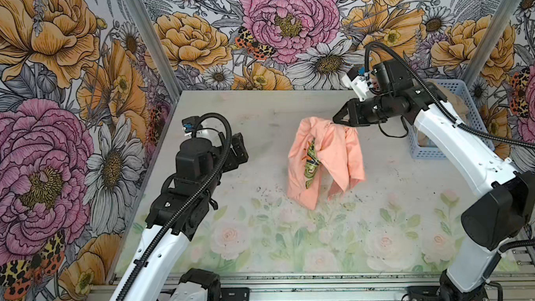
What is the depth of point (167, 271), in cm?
47.7
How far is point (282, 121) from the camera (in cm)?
110.8
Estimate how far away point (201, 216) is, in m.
0.540
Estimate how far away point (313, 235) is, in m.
0.872
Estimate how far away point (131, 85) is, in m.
0.958
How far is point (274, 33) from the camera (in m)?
1.065
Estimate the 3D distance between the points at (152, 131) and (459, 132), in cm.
100.6
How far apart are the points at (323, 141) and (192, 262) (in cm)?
49.8
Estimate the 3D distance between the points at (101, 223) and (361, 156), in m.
0.730
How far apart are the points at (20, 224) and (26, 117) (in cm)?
21.1
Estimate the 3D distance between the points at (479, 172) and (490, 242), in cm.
11.5
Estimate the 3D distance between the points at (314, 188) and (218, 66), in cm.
62.9
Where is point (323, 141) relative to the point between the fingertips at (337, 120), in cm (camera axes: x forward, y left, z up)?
-5.4, 4.1, -5.3
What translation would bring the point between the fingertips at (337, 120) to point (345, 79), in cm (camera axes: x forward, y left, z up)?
-4.5, -1.5, 10.2
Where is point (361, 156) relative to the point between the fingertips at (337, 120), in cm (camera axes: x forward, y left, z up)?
-5.9, -5.3, -9.2
